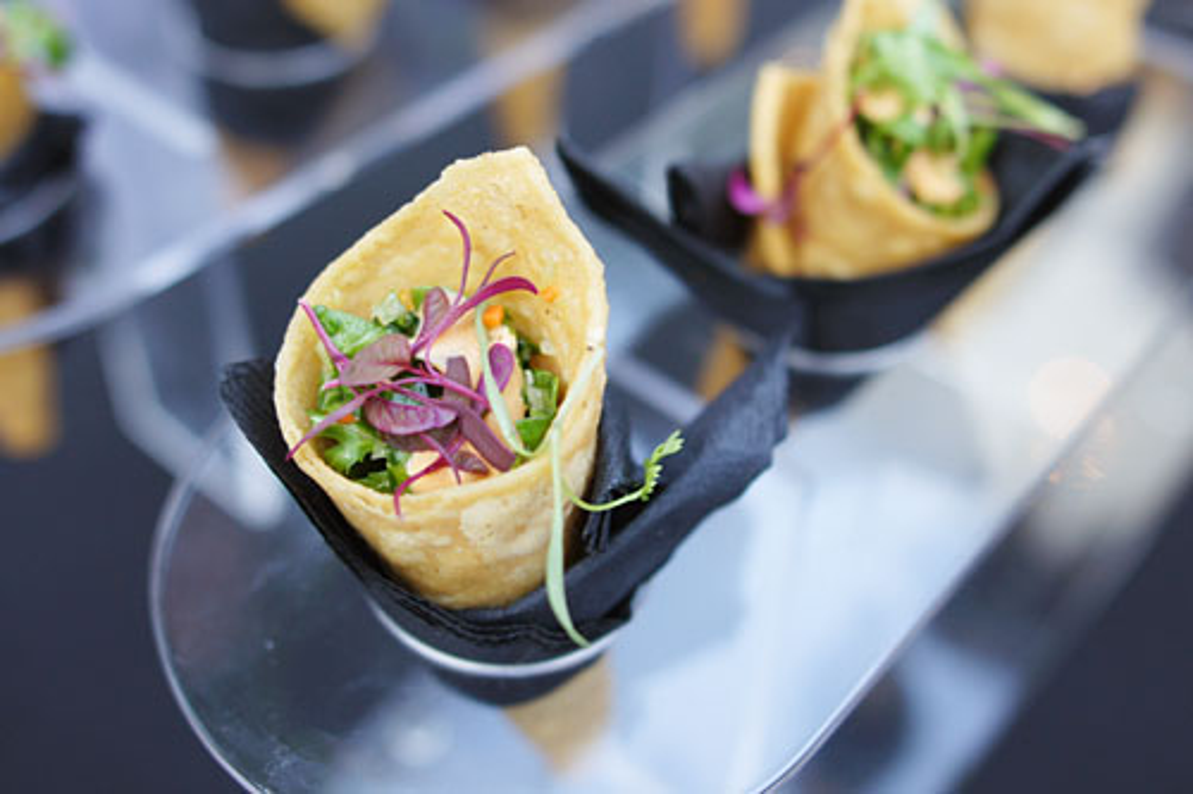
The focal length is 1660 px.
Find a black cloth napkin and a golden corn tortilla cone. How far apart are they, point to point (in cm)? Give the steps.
Black cloth napkin: pixel (602, 535), depth ≈ 34.9 cm
Golden corn tortilla cone: pixel (571, 330), depth ≈ 34.1 cm
Offset in the image plane ≈ 4.3 cm
Depth offset = 34.9 − 34.1 = 0.8 cm
Straight-line distance = √(offset in the image plane² + depth offset²) = √(4.3² + 0.8²) = 4.4 cm
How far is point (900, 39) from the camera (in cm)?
42.8
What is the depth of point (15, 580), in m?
0.48
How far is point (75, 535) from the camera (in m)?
0.49
